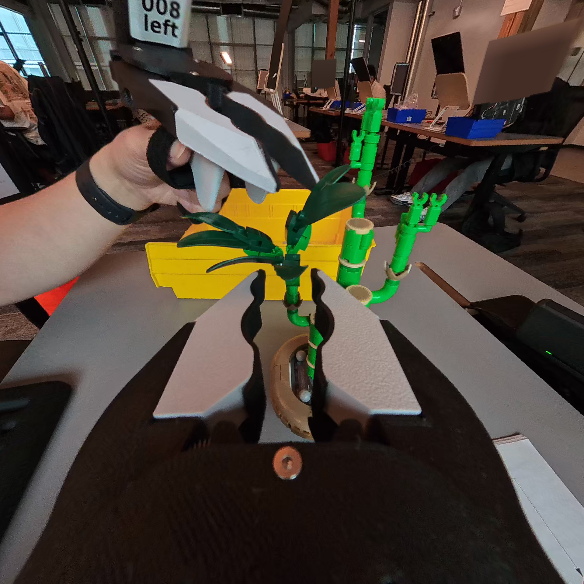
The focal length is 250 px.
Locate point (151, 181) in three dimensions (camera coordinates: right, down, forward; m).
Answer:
(-0.114, -0.089, 0.198)

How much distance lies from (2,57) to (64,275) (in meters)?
7.82

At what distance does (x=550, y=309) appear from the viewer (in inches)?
10.87

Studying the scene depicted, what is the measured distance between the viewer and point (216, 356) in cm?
7.9

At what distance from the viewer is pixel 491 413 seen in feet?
0.80

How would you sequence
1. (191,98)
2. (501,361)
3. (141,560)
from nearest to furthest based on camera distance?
1. (141,560)
2. (191,98)
3. (501,361)

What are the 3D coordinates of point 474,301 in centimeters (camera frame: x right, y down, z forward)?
(27.8, 1.5, 37.2)

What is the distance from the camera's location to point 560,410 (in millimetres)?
246

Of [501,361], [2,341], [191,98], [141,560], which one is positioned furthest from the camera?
[2,341]

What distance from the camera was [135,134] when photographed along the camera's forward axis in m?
0.18

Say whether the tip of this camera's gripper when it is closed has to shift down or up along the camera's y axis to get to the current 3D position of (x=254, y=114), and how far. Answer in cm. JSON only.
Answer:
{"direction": "up", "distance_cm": 10.0}

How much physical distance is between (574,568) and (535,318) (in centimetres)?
22.3

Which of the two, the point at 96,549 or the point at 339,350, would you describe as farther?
the point at 339,350

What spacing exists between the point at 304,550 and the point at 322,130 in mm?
4773

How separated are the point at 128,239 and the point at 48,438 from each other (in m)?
2.14

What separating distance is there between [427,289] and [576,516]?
273 mm

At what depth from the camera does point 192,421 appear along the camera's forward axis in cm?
6.2

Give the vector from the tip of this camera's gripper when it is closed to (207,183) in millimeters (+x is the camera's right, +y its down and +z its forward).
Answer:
(-51, -55, 0)

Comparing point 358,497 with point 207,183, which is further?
point 207,183

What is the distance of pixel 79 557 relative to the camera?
0.04m

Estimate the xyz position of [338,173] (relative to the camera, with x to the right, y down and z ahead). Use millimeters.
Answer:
(22, -55, 114)

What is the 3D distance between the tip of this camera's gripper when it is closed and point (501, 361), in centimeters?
30.1

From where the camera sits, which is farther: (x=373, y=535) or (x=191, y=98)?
(x=191, y=98)

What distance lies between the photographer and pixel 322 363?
0.08 m

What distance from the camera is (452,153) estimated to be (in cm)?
177.9

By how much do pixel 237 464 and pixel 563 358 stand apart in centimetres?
39.4

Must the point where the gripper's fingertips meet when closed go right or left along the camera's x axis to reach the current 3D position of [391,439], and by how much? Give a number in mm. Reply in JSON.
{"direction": "right", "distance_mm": 25}
